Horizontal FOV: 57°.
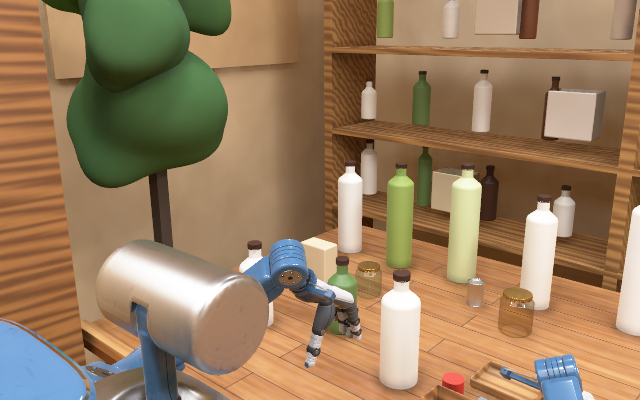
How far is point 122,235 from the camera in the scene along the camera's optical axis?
10.927ft

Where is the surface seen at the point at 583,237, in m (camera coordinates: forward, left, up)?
(3.061, -1.359, -0.193)

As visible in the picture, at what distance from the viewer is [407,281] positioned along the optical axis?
63.94 inches

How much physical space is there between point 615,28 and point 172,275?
2519mm

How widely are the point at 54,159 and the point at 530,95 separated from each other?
104.97 inches

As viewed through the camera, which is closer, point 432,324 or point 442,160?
point 432,324

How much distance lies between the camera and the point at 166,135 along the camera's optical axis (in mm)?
2093

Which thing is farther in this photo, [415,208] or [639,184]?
[415,208]

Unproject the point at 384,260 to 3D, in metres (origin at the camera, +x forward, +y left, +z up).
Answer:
(2.623, -0.285, -0.267)

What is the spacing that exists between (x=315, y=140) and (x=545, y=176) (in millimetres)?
1667

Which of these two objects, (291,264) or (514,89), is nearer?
(291,264)

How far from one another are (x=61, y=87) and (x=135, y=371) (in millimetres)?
2474

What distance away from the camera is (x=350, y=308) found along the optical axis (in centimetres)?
140.3

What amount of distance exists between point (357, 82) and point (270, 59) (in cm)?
63.4

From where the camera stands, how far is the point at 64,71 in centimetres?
289.2

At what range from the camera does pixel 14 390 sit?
0.523 m

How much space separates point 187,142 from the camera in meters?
2.157

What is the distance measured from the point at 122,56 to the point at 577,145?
2242 millimetres

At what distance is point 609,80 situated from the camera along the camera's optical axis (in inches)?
123.94

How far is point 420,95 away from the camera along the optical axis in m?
3.260

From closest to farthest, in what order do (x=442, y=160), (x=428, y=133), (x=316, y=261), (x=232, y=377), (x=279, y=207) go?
(x=232, y=377)
(x=316, y=261)
(x=428, y=133)
(x=442, y=160)
(x=279, y=207)

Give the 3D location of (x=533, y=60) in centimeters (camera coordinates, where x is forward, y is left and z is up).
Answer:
(339.2, -122.0, 79.7)

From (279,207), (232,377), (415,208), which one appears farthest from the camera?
(279,207)
